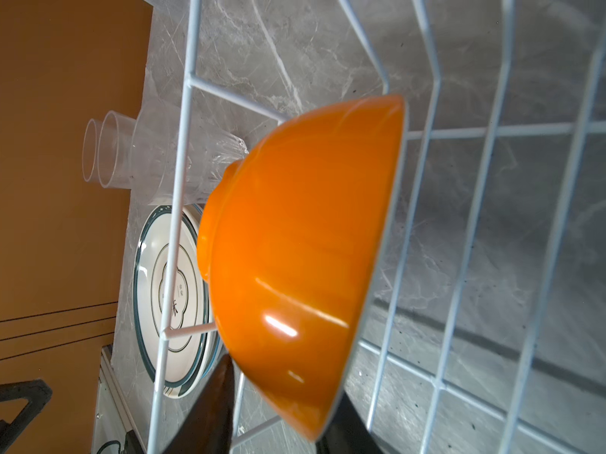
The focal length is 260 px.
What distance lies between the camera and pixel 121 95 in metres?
0.455

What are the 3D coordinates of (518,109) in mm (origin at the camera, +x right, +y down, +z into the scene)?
(102, -53, 135)

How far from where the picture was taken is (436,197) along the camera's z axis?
0.508ft

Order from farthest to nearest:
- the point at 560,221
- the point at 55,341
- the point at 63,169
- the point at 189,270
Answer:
1. the point at 55,341
2. the point at 63,169
3. the point at 189,270
4. the point at 560,221

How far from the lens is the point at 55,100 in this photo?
385 mm

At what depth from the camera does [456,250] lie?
149 millimetres

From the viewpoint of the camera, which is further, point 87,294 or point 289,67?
point 87,294

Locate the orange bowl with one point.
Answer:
(291, 255)

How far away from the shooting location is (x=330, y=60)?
0.198 m

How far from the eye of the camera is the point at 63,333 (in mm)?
479

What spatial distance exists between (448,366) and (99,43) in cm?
64.4

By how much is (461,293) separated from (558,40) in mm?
117

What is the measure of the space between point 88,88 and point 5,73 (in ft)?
0.352

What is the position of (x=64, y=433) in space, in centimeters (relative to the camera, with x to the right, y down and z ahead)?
(-54.5, 44.3, 53.0)

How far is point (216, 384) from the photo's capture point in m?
0.075

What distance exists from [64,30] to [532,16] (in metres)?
0.604

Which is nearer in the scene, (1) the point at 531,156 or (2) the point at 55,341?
(1) the point at 531,156

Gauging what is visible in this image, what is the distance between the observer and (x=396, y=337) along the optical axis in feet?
0.545
